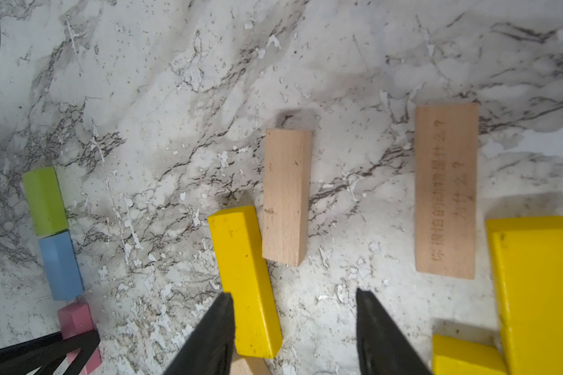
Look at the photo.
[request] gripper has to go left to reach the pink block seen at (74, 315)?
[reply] yes
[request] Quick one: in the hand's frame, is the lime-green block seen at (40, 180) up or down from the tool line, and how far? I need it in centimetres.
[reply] Move the gripper 4.7 centimetres down.
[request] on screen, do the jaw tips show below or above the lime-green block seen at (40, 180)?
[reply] The jaw tips appear below the lime-green block seen at (40, 180) in the camera image.
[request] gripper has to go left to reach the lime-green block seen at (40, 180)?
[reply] yes
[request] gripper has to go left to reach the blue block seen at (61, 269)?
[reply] yes
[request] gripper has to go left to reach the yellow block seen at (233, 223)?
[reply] yes
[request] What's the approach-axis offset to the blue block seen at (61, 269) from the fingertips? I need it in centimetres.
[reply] About 12.3 centimetres, forward only.
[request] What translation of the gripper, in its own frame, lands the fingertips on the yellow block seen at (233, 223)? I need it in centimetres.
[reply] Move 3.6 centimetres left, 2.6 centimetres down and 7.4 centimetres forward.
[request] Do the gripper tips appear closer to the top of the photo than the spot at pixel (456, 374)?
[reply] Yes.
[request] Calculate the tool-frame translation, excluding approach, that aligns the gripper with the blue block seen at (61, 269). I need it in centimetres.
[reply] To line the gripper up with the blue block seen at (61, 269) in its own frame, it should move 22.0 centimetres left and 12.0 centimetres down.
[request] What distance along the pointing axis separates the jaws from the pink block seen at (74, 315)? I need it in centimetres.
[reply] About 10.1 centimetres, forward only.
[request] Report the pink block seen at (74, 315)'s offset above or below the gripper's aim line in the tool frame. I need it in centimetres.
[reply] The gripper's vertical error to the pink block seen at (74, 315), expressed in its own frame, is 15.3 centimetres down.
